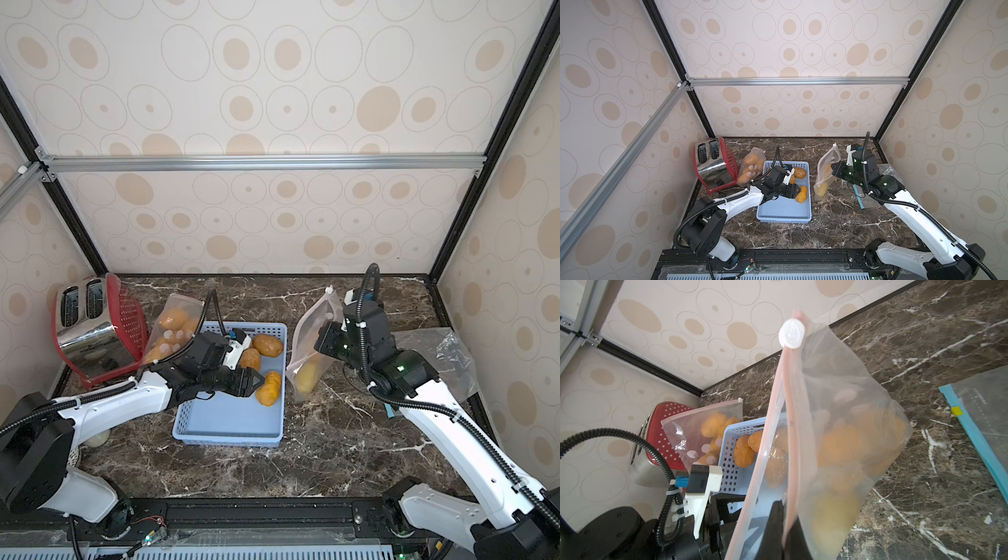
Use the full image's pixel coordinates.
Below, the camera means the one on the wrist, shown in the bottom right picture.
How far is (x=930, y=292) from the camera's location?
1.136 feet

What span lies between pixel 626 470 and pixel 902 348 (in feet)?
3.032

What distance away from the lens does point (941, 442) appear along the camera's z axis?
260mm

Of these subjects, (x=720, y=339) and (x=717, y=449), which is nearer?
(x=717, y=449)

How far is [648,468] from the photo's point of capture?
45.7cm

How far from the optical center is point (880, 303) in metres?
0.405

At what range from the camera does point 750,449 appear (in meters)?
0.437

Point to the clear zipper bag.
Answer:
(839, 416)

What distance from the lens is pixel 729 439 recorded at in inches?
17.89

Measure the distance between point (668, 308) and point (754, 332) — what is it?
261 mm

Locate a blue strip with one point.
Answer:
(975, 438)

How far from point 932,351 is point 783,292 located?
379 mm

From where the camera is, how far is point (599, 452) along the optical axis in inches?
20.82

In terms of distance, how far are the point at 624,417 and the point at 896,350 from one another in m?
0.902

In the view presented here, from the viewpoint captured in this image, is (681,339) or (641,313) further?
(681,339)

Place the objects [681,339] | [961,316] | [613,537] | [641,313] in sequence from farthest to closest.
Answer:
[681,339]
[641,313]
[961,316]
[613,537]

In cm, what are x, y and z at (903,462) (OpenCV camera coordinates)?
(21.4, 7.2, 27.9)

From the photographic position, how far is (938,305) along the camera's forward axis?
0.329m

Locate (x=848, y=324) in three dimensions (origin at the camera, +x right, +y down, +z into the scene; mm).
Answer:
(183, -245, 438)
